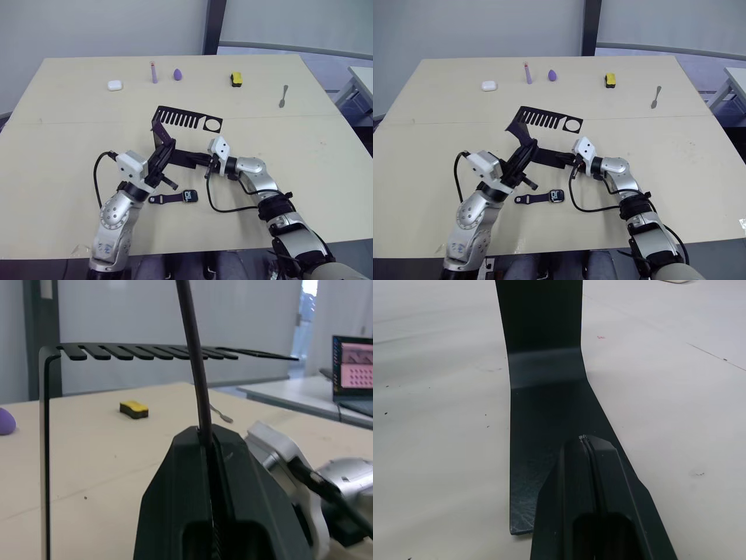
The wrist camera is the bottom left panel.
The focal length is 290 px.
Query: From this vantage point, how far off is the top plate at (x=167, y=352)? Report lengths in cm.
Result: Approximately 12.2 centimeters.
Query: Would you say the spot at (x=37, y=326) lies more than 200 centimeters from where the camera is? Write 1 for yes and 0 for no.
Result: 0
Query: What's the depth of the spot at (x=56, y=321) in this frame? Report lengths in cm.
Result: Approximately 75.1 centimeters.
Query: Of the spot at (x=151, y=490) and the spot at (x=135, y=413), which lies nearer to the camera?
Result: The spot at (x=151, y=490).
